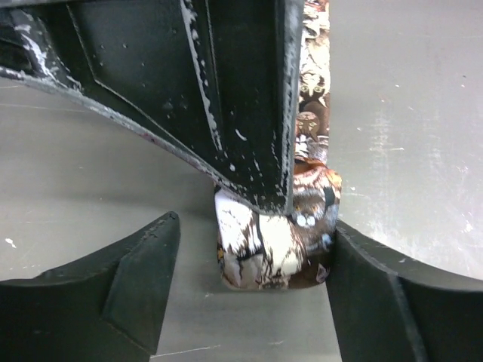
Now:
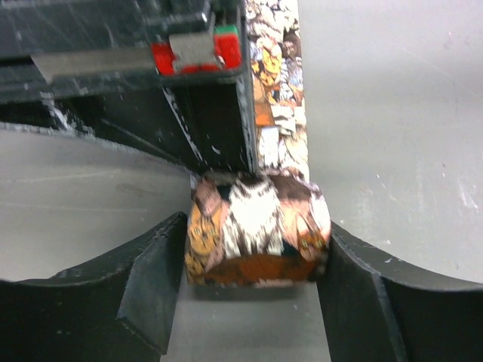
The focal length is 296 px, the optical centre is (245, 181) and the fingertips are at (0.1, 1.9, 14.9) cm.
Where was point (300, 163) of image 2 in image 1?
[321, 68]
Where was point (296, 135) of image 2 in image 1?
[319, 39]
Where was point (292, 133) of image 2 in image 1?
[315, 36]
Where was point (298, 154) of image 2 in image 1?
[320, 59]
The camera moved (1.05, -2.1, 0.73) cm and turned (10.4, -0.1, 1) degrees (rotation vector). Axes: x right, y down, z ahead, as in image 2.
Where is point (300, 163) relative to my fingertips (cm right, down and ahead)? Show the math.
Same point in image 1: (321, 68)
Lens distortion: small
Corrected for the turn = (321, 68) rotated by (-10.4, 0.1, -1) degrees = (316, 125)
Disparity in y = 125 - 163 = -38 px
Pixels from centre = 125 - 181 = -56 px
Depth = (focal length * move down - pixels from centre * move ahead) / disparity = (296 * (-2.1) - (-56) * 0.73) / (-38) = (-621.6 - (-40.88)) / (-38) = -580.72 / (-38) = 15.3 cm
Right of the camera = (x - centre x) * depth / focal length = (300 - 245) * 15.3 / 296 = 2.8 cm
Down from the camera = (y - centre y) * depth / focal length = (163 - 181) * 15.3 / 296 = -0.9 cm
Offset = (right, down, depth) - fingertips = (2.8, -0.9, 15.3) - (0.1, 1.9, 14.9) = (2.7, -2.8, 0.4) cm
Between the fingers? no
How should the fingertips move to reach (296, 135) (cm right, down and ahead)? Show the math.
Same point in image 1: (319, 39)
Lens distortion: small
Corrected for the turn = (319, 39) rotated by (-10.4, 0.1, -1) degrees = (313, 99)
Disparity in y = 99 - 135 = -36 px
Pixels from centre = 99 - 181 = -82 px
Depth = (focal length * move down - pixels from centre * move ahead) / disparity = (296 * (-2.1) - (-82) * 0.73) / (-36) = (-621.6 - (-59.86)) / (-36) = -561.74 / (-36) = 15.6 cm
Right of the camera = (x - centre x) * depth / focal length = (296 - 245) * 15.6 / 296 = 2.7 cm
Down from the camera = (y - centre y) * depth / focal length = (135 - 181) * 15.6 / 296 = -2.4 cm
Offset = (right, down, depth) - fingertips = (2.7, -2.4, 15.6) - (0.1, 1.9, 14.9) = (2.6, -4.3, 0.7) cm
Between the fingers? no
